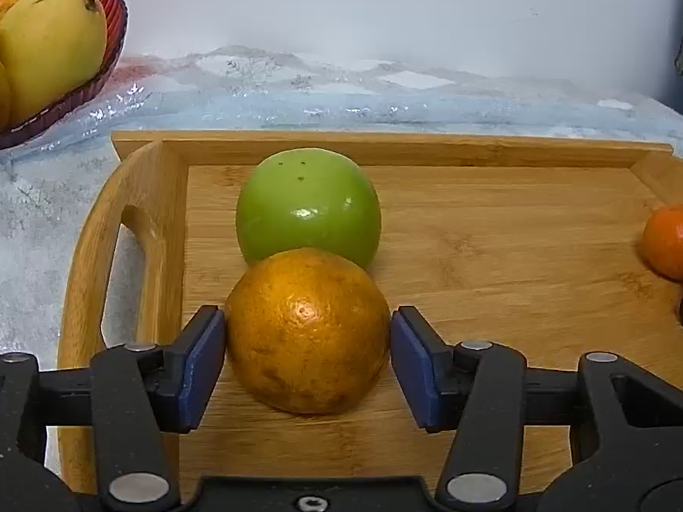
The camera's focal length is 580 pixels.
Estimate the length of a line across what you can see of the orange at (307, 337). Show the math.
Real span ≈ 4.5 cm
Opposite edges: (307, 248), (307, 413)
Span in pixels = 413 − 248 = 165 px
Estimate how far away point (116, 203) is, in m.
0.229
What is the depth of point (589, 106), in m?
0.500
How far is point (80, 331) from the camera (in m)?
0.164
